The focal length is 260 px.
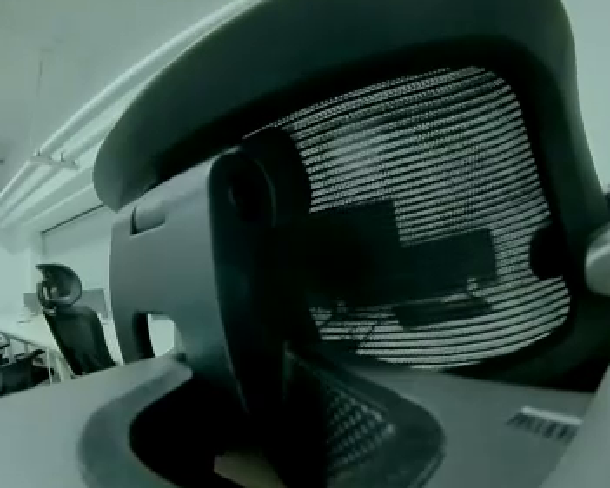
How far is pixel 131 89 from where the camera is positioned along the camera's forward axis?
0.915 metres

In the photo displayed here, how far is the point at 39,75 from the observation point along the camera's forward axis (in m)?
1.333

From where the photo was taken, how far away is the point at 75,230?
2.017 m

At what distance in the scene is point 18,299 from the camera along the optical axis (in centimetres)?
208.1

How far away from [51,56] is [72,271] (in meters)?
2.203

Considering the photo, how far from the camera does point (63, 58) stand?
1.311 meters

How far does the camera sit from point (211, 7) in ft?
4.268

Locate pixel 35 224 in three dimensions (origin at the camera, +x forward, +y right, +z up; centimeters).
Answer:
(205.5, -307.4, 13.5)

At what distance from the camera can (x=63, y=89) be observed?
1.605 metres

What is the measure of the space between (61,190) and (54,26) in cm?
142.3

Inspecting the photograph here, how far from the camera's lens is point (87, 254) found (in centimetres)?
197.1

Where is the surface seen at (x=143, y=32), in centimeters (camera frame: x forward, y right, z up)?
(140.3, -120.4, 167.2)

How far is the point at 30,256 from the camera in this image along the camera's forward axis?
2077 mm

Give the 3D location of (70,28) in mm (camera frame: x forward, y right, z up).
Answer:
(1109, -1758, 1681)
